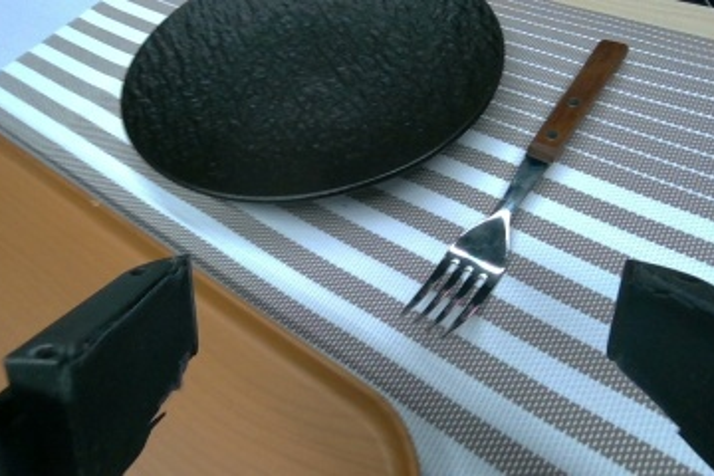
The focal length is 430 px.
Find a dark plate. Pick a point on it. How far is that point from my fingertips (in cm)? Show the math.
Where the fingertips would meet: at (392, 263), depth ≈ 11.2 cm
Dark plate: at (292, 98), depth ≈ 24.1 cm
Ahead = object depth - fingertip depth = 24.1 - 11.2 = 12.9 cm
Right of the fingertips ≈ -4.6 cm
Down from the fingertips ≈ -8.5 cm
Straight-line distance = sqrt(ahead^2 + right^2 + down^2) = sqrt(12.9^2 + (-4.6)^2 + (-8.5)^2) = 16.1 cm
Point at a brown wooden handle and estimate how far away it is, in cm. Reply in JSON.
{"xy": [605, 58], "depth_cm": 23.0}
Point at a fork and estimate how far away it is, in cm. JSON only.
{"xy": [471, 268], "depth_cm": 18.1}
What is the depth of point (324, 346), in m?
0.17
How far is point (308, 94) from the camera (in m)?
0.24
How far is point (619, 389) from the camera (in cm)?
15.0
